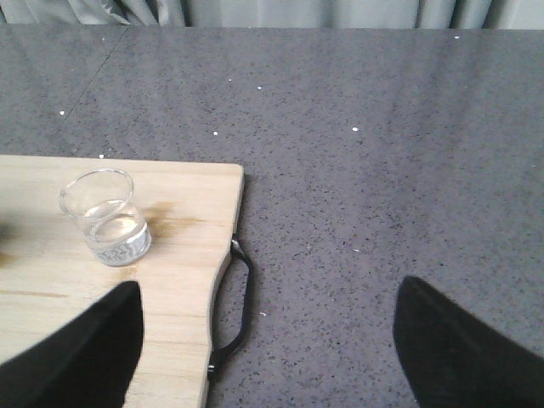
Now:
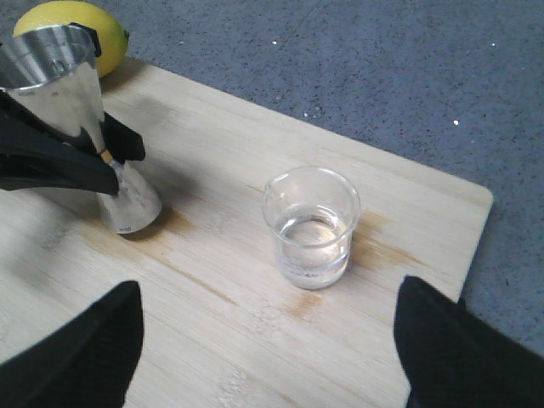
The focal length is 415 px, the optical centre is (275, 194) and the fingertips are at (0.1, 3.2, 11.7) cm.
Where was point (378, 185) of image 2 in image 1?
[164, 183]
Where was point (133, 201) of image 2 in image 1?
out of view
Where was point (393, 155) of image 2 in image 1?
[169, 162]
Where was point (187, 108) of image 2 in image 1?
out of view
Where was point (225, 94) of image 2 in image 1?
[23, 156]
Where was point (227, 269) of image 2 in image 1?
[54, 276]
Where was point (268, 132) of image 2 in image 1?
[68, 172]
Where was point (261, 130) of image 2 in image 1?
[61, 173]
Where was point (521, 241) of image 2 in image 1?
[270, 191]
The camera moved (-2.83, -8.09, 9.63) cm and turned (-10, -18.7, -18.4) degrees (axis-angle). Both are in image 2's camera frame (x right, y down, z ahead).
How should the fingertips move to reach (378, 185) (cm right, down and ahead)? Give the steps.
Same point in image 1: (164, 183)
Lens distortion: small
Without the rotation = (164, 183) rotated by (10, 18.7, 18.4) degrees = (320, 98)
Disparity in y = 98 - 185 = -87 px
Pixels from centre = 98 - 194 = -96 px
Depth = (focal length · move down - pixels from centre · move ahead) / disparity = (415 · (-8.09) - (-96) · 9.63) / (-87) = (-3357.35 - (-924.48)) / (-87) = -2432.87 / (-87) = 28.0 cm
Right of the camera = (x - centre x) · depth / focal length = (378 - 275) · 28.0 / 415 = 6.9 cm
Down from the camera = (y - centre y) · depth / focal length = (185 - 194) · 28.0 / 415 = -0.6 cm
From the fingertips = (right, down, depth) - fingertips = (6.9, -0.6, 28.0) - (0.1, 3.2, 11.7) = (6.8, -3.8, 16.3) cm
Would closing now pinch that exact spot? no
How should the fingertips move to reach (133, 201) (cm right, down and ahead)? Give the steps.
Same point in image 1: out of view, so can't triangulate
Depth ≈ 25.2 cm
Right of the camera = (x - centre x) · depth / focal length = (133 - 275) · 25.2 / 415 = -8.6 cm
Down from the camera = (y - centre y) · depth / focal length = (201 - 194) · 25.2 / 415 = 0.4 cm
From the fingertips = (right, down, depth) - fingertips = (-8.6, 0.4, 25.2) - (0.1, 3.2, 11.7) = (-8.7, -2.8, 13.5) cm
Would closing now pinch that exact spot? no
